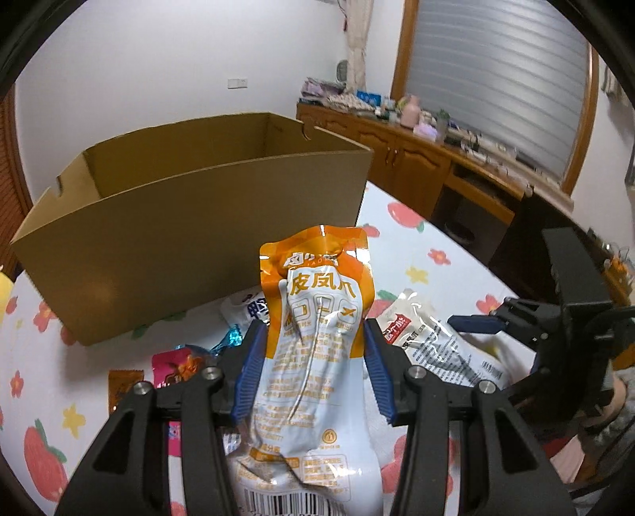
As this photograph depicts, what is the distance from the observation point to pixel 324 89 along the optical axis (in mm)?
1683

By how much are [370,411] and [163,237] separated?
0.189 metres

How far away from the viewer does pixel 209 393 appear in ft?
0.215

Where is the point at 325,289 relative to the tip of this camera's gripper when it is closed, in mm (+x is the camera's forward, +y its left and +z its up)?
(-11, -5, 22)

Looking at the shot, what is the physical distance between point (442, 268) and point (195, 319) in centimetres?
29.1

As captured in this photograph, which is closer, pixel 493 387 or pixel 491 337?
pixel 493 387

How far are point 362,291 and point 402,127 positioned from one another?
1.668 metres

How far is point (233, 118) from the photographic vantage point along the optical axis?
0.304 meters

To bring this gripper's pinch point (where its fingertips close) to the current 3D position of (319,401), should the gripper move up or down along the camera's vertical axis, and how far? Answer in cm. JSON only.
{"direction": "down", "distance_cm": 2.4}

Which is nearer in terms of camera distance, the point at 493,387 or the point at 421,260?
the point at 493,387

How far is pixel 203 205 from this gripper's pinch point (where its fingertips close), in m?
0.102

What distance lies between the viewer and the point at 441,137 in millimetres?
1270

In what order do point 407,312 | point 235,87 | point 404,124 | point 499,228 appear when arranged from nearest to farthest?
point 407,312 < point 499,228 < point 404,124 < point 235,87

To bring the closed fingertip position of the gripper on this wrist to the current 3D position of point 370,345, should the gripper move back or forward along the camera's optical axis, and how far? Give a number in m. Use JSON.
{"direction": "back", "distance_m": 0.026}

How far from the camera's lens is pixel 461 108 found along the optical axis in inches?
47.41

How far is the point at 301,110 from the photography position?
6.257 feet

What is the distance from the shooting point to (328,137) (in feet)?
0.816

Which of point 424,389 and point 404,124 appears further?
point 404,124

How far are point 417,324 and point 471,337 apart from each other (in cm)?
7.2

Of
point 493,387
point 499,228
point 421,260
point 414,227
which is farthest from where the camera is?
point 499,228

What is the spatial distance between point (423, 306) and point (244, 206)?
0.191 m

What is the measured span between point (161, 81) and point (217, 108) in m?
0.554

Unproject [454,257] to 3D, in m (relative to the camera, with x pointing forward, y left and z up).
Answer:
(0.311, -0.199, 0.009)

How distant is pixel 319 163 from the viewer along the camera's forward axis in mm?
174

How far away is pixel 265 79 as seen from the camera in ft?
5.254

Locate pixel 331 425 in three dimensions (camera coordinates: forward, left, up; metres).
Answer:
(0.090, -0.007, -0.071)

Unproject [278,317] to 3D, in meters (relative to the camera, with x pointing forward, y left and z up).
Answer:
(0.122, 0.019, -0.028)
